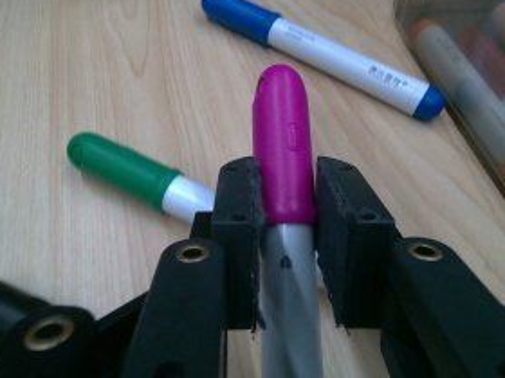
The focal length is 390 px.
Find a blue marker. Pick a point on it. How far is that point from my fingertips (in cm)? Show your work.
Where the fingertips would meet: pixel (284, 185), depth ≈ 11.2 cm
Blue marker: pixel (415, 96), depth ≈ 17.5 cm
Ahead = object depth - fingertip depth = 17.5 - 11.2 = 6.3 cm
Right of the fingertips ≈ 6.3 cm
Down from the fingertips ≈ -3.6 cm
Total distance = √(ahead² + right² + down²) = √(6.3² + 6.3² + (-3.6)²) = 9.6 cm
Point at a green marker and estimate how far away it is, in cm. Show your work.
Location: (154, 182)
Edges: (132, 192), (149, 159)
Span in pixels = √((149 - 132)² + (192 - 159)²) = 37 px
Physical span ≈ 1.4 cm
Depth = focal length × physical span / span in pixels = 390 × 1.4 / 37 = 14.8 cm
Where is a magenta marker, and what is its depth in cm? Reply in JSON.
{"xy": [293, 168], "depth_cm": 9.9}
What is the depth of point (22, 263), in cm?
13.6
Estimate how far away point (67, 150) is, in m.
0.150
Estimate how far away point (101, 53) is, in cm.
20.1
